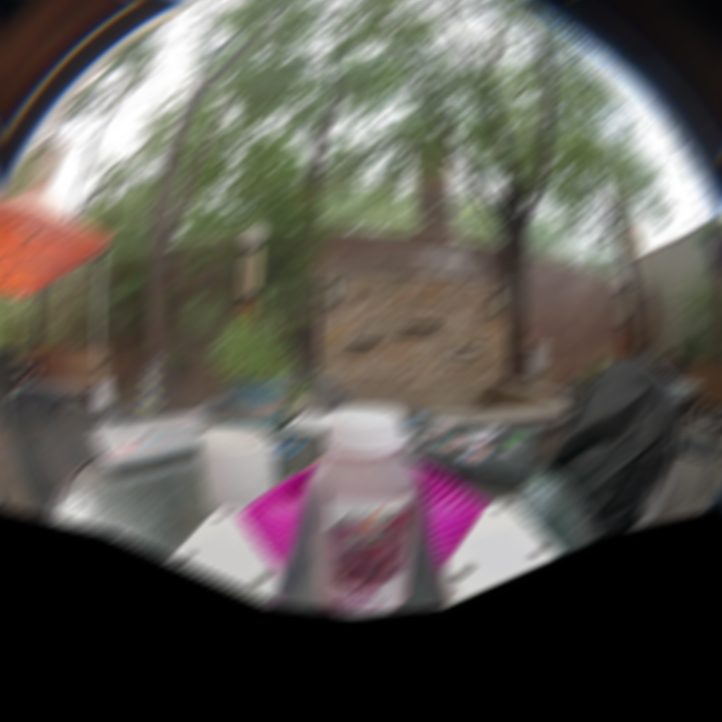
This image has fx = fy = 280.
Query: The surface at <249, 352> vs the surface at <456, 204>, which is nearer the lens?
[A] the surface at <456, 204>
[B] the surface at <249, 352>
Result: [B]
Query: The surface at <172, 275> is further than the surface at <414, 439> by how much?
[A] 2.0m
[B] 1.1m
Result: [A]
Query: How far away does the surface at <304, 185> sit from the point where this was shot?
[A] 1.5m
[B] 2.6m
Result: [B]
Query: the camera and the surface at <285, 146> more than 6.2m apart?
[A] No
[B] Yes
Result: [A]
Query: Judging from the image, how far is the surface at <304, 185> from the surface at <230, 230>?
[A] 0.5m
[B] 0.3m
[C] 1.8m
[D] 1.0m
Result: [D]
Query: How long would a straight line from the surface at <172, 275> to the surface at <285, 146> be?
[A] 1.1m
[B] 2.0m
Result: [B]
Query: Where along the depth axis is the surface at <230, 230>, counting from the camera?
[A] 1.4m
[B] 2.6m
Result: [B]
